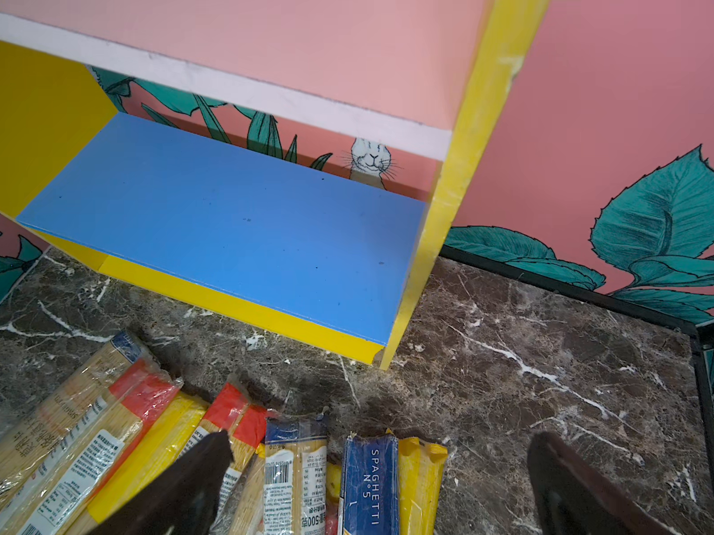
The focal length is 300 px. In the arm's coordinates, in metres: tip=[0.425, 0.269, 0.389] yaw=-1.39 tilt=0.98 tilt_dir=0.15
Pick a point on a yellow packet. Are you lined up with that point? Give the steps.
Yellow packet: pixel (421, 455)
Spot straight below the gripper: (367, 453)
Offset right in the picture: about 0.074 m
Offset up in the picture: about -0.001 m
Picture right, in the arm's axes = (cos(yaw), sin(yaw)) = (cos(-1.39), sin(-1.39)) = (0.180, -0.984)
Picture up, in the arm's axes = (-sin(yaw), cos(yaw)) = (0.984, 0.180)
Move = offset right * picture right + offset up * picture up = 0.074 * (0.180, -0.984) + (-0.001) * (0.984, 0.180) = (0.012, -0.073) m
Goal = tip + move = (0.425, 0.269) + (0.012, -0.073) = (0.437, 0.196) m
Distance to move = sqrt(0.012^2 + (-0.073)^2) = 0.074 m
Lined up (within 0.02 m)? 0.074 >= 0.02, so no
